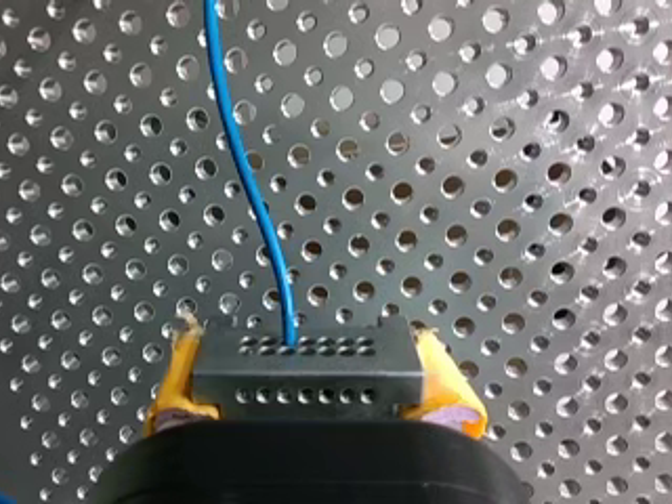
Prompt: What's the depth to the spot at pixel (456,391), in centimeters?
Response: about 11.5 cm

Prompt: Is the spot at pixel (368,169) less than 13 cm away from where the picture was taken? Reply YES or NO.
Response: NO

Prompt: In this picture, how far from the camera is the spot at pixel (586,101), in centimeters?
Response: about 24.9 cm

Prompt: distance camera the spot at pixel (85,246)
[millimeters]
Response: about 275 mm

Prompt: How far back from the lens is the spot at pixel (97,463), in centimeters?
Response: about 30.1 cm

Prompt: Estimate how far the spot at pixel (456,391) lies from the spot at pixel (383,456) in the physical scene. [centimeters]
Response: about 4.0 cm

